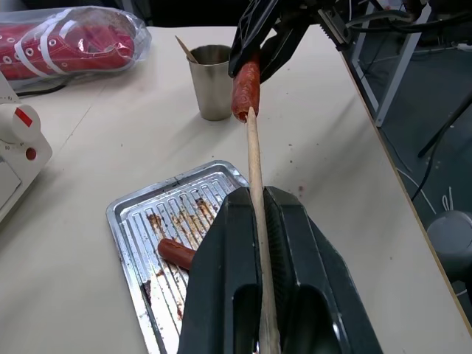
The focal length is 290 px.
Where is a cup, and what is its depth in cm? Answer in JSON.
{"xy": [212, 81], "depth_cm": 36.5}
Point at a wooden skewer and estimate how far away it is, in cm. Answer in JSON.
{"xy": [254, 161], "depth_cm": 11.0}
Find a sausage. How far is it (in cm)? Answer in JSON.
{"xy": [246, 84], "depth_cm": 16.7}
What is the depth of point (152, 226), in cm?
27.6
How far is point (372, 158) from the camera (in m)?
0.348
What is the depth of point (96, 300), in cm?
22.9
